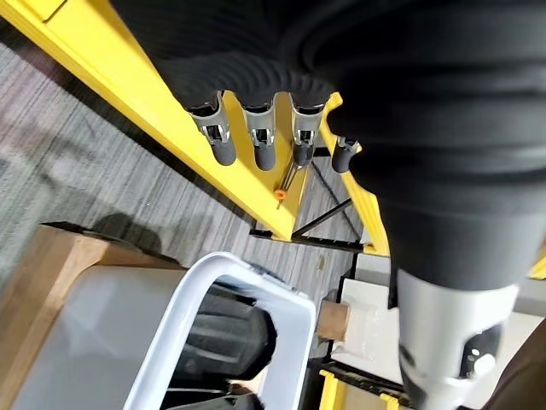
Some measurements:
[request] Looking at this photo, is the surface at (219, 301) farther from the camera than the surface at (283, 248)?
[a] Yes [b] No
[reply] b
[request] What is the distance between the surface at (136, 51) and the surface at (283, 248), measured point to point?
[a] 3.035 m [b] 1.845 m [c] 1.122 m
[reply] c
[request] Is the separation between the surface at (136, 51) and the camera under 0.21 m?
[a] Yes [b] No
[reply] b
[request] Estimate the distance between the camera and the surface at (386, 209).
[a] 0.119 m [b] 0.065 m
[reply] b
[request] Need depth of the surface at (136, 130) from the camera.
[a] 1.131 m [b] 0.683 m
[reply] b
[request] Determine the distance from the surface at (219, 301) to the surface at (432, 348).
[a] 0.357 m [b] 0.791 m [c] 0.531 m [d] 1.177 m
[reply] a
